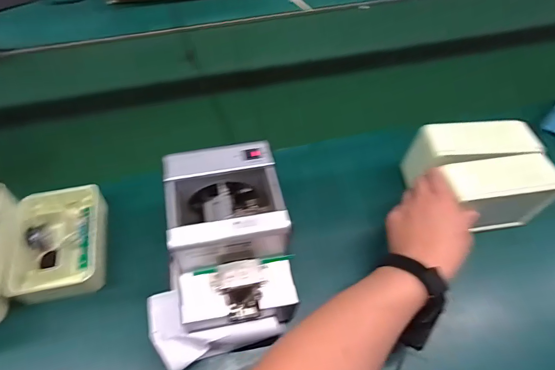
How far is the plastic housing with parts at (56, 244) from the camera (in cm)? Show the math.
Edges: (56, 190), (56, 300)
True size: about 15.1 cm
Apparent size = 300 - 190 = 110 px
Focal length: about 360 px
Depth = focal length * true size / apparent size = 360 * 15.1 / 110 = 49.4 cm
